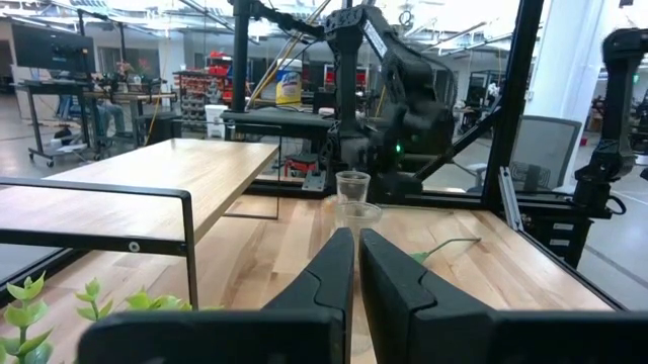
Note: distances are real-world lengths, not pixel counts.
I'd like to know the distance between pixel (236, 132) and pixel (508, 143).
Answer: 840mm
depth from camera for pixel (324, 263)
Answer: 77mm
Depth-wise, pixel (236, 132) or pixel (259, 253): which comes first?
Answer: Pixel (259, 253)
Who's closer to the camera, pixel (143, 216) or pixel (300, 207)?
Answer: Pixel (143, 216)
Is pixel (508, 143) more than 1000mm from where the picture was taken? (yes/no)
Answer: No
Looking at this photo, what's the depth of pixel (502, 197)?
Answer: 782mm
